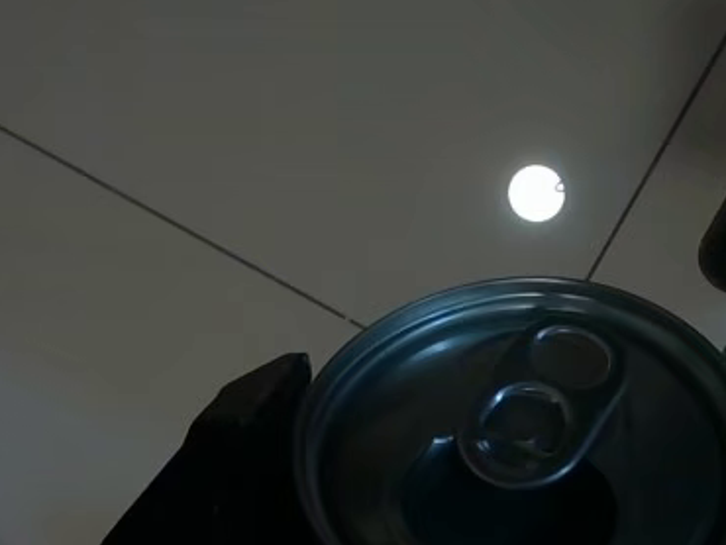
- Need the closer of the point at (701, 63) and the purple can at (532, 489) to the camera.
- the purple can at (532, 489)
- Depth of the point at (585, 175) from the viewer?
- 54.1 centimeters
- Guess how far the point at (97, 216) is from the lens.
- 71.0 centimeters
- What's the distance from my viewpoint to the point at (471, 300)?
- 9.2 centimeters
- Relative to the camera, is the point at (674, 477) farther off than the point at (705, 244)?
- no
